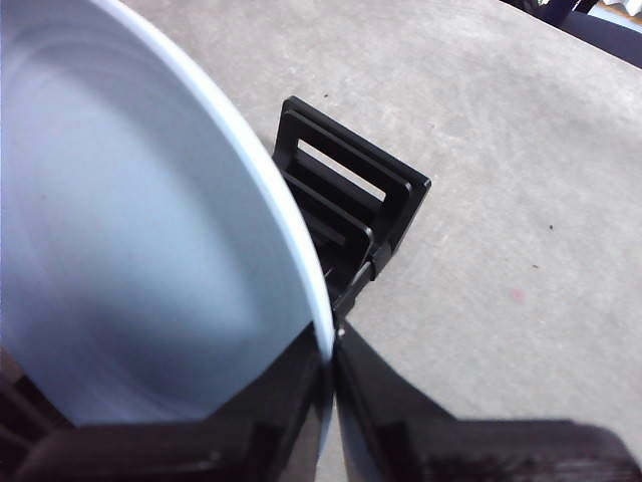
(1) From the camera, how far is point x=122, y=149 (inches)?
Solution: 5.6 in
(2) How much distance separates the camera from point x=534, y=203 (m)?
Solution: 0.419 m
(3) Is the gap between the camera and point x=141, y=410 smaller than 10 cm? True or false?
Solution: false
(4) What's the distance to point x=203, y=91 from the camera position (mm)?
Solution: 108 mm
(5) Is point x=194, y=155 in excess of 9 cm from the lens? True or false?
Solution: true
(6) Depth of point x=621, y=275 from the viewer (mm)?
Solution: 386 mm
